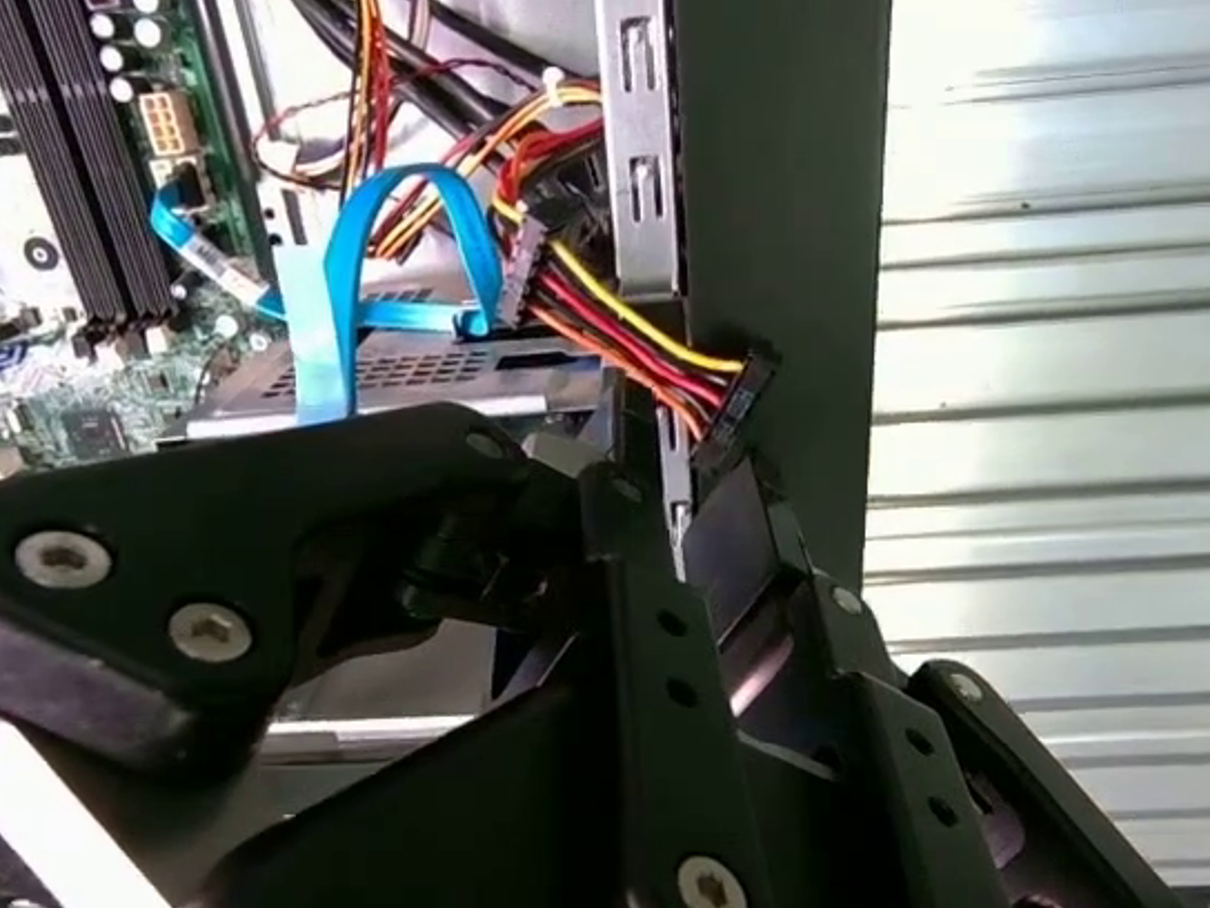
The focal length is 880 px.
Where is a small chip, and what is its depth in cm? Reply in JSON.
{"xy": [94, 430], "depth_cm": 35.6}
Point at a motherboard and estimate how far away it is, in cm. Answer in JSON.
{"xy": [65, 341], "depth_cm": 34.0}
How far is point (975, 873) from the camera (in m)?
0.08
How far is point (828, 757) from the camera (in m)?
0.10
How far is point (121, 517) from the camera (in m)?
0.08
